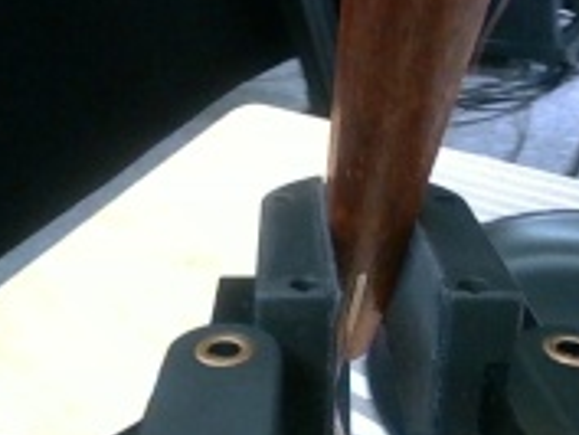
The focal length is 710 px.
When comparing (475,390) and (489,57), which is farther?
(489,57)

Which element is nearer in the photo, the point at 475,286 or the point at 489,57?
the point at 475,286

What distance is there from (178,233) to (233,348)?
52.1 centimetres

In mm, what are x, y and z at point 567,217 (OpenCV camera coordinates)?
(172, 0, 440)

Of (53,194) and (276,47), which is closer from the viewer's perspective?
(53,194)

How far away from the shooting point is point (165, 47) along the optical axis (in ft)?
4.409

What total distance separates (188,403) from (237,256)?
48.2 centimetres

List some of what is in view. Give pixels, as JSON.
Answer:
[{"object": "handle", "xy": [407, 47]}]

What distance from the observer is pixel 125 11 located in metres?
1.255

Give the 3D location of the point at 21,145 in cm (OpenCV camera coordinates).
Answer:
(-43.8, -11.7, 115.3)

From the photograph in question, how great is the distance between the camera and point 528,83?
169.5 cm

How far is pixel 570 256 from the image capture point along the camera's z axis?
433mm

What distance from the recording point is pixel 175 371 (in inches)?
2.74

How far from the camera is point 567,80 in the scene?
1.675 meters

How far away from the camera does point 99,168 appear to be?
1281mm

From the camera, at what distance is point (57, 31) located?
3.799ft

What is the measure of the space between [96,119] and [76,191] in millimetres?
132

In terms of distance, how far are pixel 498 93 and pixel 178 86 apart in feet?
2.562
